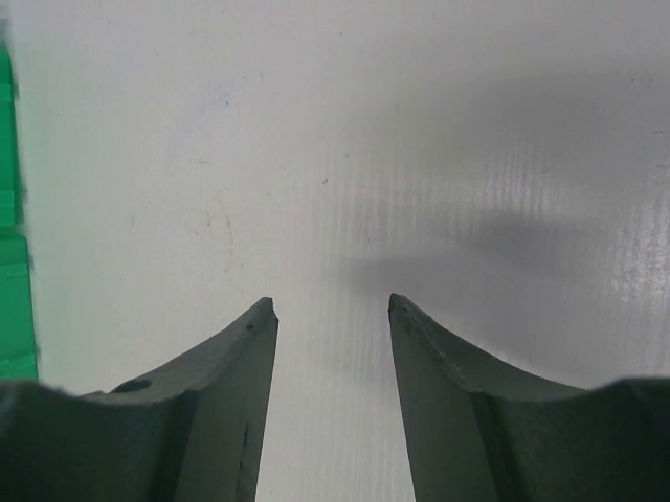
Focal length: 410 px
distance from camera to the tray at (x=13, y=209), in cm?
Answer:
35.7 centimeters.
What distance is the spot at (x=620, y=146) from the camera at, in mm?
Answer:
135 millimeters.
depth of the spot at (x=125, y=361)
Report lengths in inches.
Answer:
12.2 inches.
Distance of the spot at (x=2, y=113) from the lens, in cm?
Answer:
34.1 centimeters.
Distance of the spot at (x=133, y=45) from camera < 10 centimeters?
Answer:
No.
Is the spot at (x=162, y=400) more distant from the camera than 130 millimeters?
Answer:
No.
